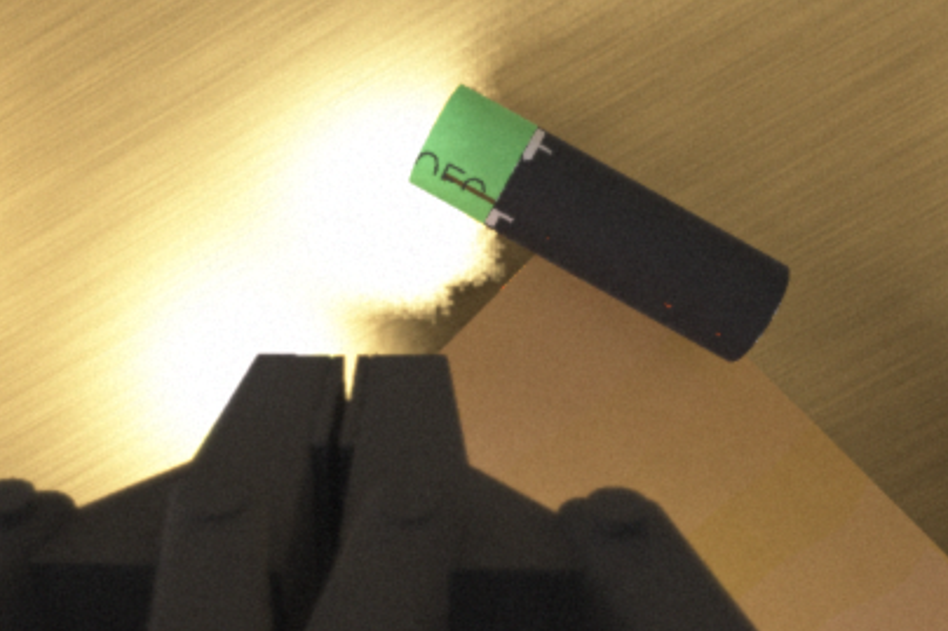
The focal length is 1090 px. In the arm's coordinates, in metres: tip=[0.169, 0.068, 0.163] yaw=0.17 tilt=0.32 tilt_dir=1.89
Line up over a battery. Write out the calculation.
Battery: at (599, 224)
Going straight down, the gripper lands at: (430, 316)
Gap right in the image ≈ 0.032 m
Gap up in the image ≈ 0.019 m
Image right, in the arm's axes = (cos(yaw), sin(yaw)) = (cos(0.17), sin(0.17)) = (0.986, 0.169)
Image up, in the arm's axes = (-sin(yaw), cos(yaw)) = (-0.169, 0.986)
Move = gap right * image right + gap up * image up = 0.032 * (0.986, 0.169) + 0.019 * (-0.169, 0.986) = (0.028, 0.024) m
Target = tip + move = (0.169, 0.068) + (0.028, 0.024) = (0.197, 0.092) m
Length of the move = sqrt(0.028^2 + 0.024^2) = 0.037 m
Lined up before the move (within 0.02 m)? 0.037 >= 0.02, so no
